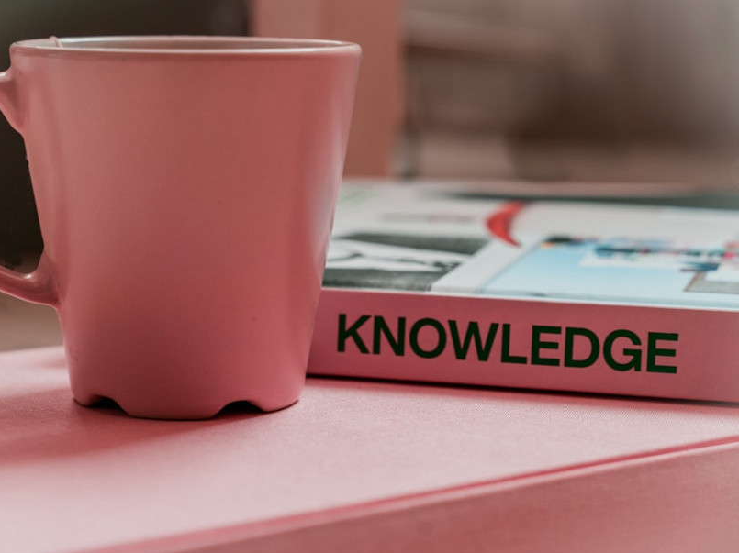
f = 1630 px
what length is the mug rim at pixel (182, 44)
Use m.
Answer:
0.10
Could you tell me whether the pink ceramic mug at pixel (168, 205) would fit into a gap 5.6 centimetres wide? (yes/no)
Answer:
No
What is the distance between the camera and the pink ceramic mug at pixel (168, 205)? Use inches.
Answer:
16
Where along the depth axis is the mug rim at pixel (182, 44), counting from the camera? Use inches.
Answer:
18
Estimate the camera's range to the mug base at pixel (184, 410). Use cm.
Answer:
43
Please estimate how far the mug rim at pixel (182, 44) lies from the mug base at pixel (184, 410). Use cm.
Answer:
11
